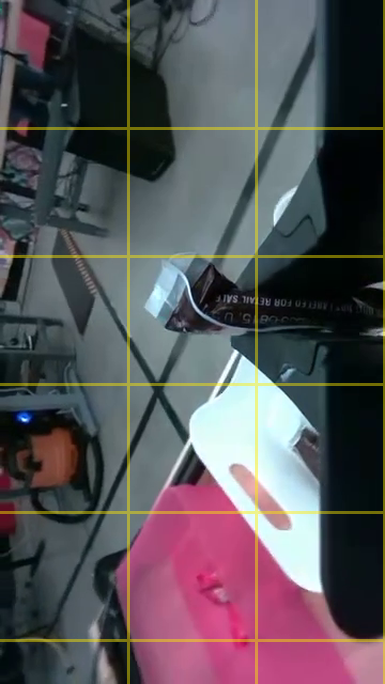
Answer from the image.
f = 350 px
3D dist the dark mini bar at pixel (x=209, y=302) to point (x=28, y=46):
2.82 metres
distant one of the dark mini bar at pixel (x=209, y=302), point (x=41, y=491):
Point (x=41, y=491)
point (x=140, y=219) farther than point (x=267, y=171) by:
0.86 metres
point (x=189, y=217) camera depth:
1.89 metres
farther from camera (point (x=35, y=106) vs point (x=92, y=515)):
Point (x=92, y=515)
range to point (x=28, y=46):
2.06 metres
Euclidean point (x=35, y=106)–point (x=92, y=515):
2.87 metres
